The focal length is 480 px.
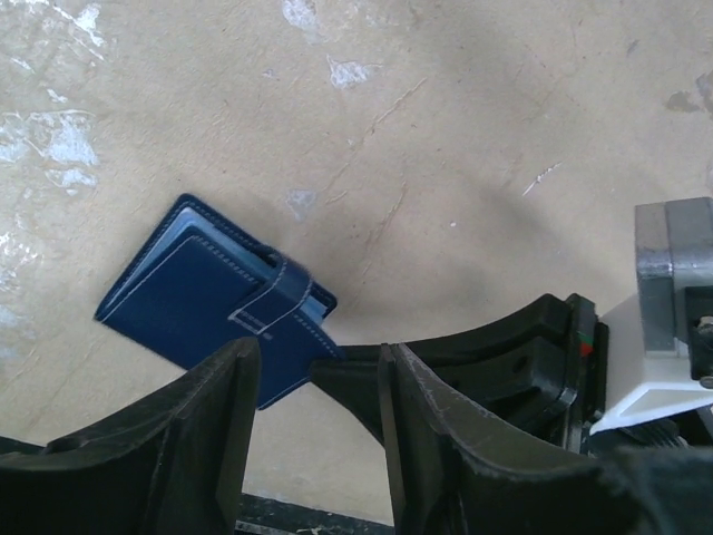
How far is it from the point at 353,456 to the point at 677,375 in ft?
0.748

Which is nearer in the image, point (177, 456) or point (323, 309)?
point (177, 456)

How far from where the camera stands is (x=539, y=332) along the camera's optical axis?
0.633 ft

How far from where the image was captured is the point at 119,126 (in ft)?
0.703

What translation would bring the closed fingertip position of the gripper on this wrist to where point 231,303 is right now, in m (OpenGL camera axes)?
(-0.048, 0.008, -0.077)

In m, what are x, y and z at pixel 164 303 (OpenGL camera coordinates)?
(-0.090, -0.017, -0.223)

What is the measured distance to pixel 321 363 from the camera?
0.807 ft

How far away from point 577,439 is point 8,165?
25.4cm

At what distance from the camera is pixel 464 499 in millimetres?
64

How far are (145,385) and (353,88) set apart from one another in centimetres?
19.4

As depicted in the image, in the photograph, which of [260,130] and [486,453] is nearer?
[486,453]

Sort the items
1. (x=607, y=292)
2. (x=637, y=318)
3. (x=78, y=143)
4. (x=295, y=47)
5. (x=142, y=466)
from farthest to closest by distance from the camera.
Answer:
(x=607, y=292) → (x=295, y=47) → (x=78, y=143) → (x=637, y=318) → (x=142, y=466)

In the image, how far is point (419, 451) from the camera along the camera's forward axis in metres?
0.095

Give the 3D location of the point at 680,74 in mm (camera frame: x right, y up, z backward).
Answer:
(219, 131, -330)

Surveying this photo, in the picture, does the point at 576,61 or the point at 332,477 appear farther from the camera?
the point at 332,477

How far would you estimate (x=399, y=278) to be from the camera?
0.297 meters

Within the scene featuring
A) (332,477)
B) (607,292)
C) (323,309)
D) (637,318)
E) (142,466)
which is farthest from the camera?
(607,292)

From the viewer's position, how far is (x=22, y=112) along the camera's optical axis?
0.652 feet

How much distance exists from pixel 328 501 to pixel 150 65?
29.2cm

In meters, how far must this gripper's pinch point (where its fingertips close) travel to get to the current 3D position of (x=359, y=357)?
0.097

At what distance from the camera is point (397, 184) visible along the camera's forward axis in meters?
0.276

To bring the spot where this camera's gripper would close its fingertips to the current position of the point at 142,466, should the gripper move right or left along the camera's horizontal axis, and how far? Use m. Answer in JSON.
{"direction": "left", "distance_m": 0.019}

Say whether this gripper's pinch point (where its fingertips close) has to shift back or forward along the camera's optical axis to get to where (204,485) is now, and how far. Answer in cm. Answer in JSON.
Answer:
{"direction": "back", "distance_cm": 5.0}

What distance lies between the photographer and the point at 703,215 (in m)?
0.153

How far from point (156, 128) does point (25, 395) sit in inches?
5.90

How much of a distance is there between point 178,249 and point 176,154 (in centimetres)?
5.0

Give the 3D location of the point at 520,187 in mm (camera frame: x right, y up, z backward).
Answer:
(105, 51, -310)
